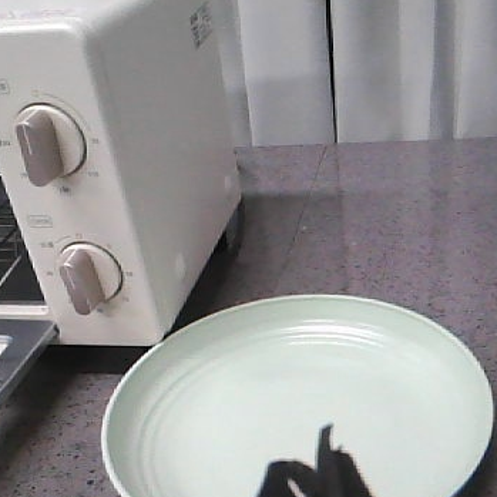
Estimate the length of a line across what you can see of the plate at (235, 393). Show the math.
Real size ≈ 19.2 cm
Edges: (102, 443), (491, 396)
Size in pixels = √((491 − 102)² + (443 − 396)²) = 392 px
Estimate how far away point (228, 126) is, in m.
0.526
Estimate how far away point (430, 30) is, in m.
0.652
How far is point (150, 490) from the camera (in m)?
0.334
